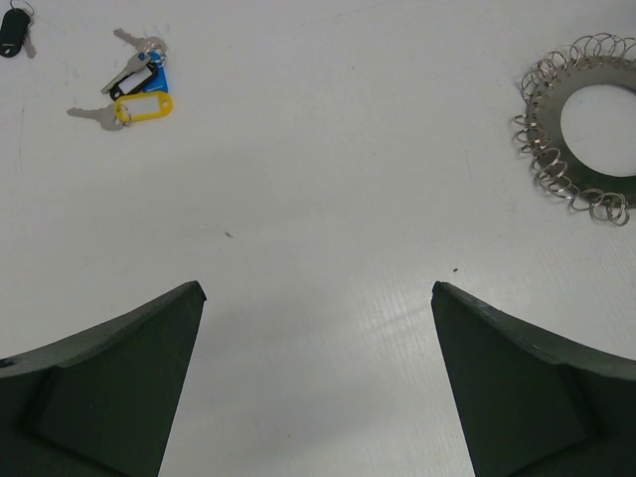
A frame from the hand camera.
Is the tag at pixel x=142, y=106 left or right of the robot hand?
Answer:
Easy: left.
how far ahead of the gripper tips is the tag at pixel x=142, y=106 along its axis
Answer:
Roughly 8.5 in.
